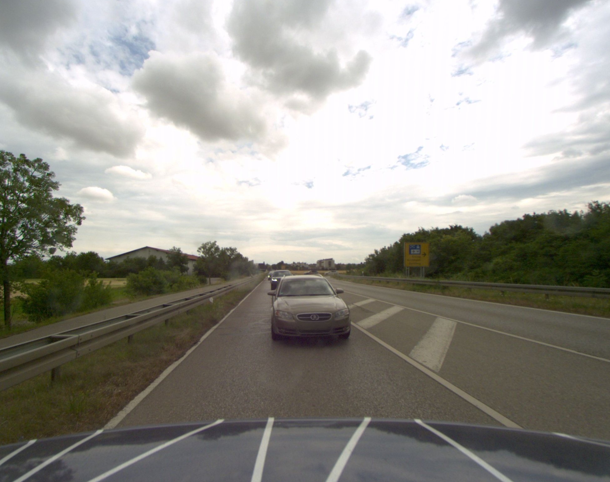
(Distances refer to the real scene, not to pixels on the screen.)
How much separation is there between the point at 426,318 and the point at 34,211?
13.0 metres

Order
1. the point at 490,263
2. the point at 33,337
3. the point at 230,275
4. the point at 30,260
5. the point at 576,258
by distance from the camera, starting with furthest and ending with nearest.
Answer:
the point at 230,275 → the point at 490,263 → the point at 576,258 → the point at 30,260 → the point at 33,337

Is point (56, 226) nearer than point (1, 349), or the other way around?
point (1, 349)

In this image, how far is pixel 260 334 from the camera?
24.1ft

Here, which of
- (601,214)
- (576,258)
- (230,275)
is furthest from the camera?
(230,275)

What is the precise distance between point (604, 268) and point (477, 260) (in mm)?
10686

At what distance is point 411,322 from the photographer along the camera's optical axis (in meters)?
8.80

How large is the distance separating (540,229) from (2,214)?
3567 centimetres

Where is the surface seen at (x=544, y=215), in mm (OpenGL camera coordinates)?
(20285, 1919, -27841)

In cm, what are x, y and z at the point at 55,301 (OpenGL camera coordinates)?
(-1107, -261, -1113)

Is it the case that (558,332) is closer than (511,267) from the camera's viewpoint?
Yes

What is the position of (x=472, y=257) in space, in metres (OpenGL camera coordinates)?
(16.31, -1.86, -30.66)

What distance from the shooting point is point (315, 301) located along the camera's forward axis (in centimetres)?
670

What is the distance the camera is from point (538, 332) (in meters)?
7.47

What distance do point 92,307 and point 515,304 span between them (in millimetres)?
18783

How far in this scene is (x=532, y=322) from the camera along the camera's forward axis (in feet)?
28.6

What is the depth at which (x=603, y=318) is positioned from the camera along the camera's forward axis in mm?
8769

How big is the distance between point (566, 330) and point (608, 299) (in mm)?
2829

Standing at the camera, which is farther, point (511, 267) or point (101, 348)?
point (511, 267)

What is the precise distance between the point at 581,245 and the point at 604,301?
14378 millimetres

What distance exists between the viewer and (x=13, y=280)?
8.53 m

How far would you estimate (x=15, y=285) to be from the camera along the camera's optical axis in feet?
29.6

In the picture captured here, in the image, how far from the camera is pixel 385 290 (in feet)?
70.7
